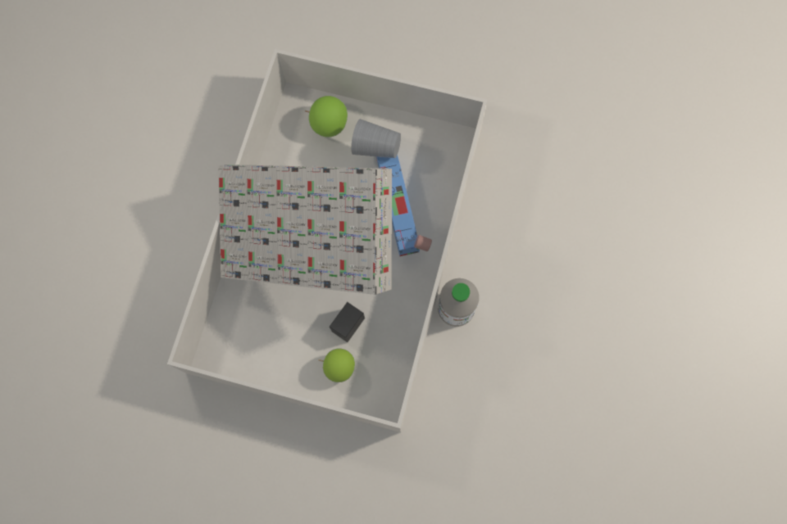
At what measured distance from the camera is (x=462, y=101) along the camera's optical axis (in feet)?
4.944

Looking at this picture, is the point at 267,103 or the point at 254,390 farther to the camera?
the point at 267,103

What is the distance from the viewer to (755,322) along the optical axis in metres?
1.500

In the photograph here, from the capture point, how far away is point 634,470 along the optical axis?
143.8 centimetres

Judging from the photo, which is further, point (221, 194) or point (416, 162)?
point (416, 162)

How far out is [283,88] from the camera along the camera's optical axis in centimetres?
162.5

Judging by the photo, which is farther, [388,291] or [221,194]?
[388,291]

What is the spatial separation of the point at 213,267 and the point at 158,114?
1.190 feet

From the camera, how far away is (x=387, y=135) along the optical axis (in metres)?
1.491

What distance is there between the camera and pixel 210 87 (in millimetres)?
1637

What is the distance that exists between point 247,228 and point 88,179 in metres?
0.395

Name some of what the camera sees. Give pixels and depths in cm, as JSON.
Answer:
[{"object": "cylinder", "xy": [423, 243], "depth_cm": 147.4}, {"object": "block", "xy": [347, 322], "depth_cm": 145.5}]

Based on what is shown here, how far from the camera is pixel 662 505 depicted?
142.2 centimetres

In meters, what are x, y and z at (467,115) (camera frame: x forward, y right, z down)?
(1.559, 0.139, -0.274)

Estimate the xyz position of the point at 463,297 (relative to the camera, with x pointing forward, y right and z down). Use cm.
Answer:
(137.8, 11.6, 5.9)

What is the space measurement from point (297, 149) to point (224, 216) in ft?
0.795

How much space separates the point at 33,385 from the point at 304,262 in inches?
22.22

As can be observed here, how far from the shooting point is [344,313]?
1.459 m
